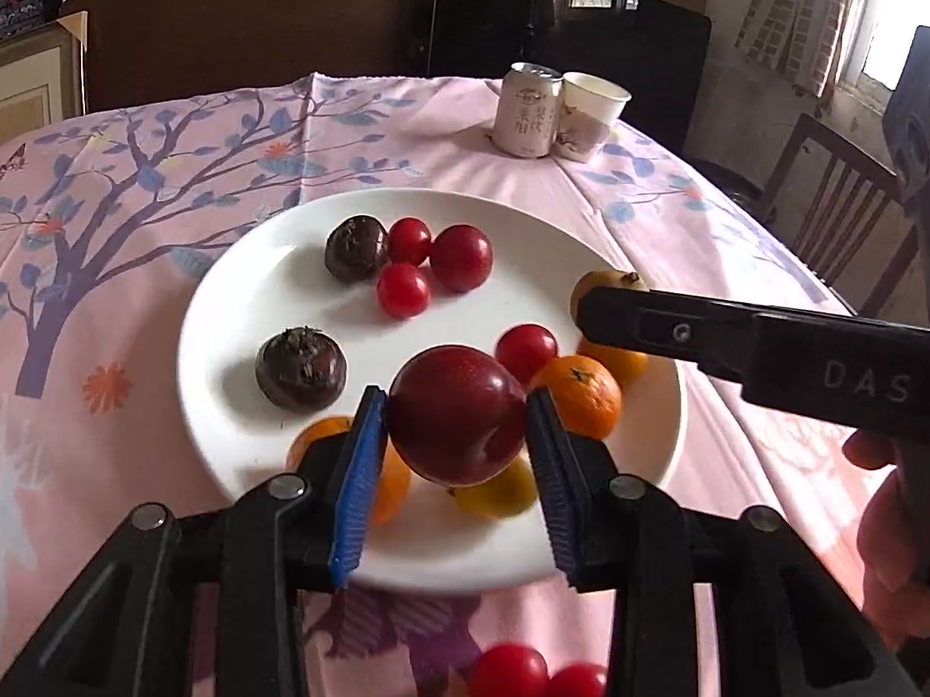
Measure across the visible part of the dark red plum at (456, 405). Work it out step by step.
Real span ≈ 4.1 cm
Edges: (456, 345), (456, 489)
Span in the image = 489 - 345 = 144 px
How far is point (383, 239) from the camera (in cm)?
27.6
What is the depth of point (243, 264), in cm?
24.1
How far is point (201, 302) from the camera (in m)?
0.208
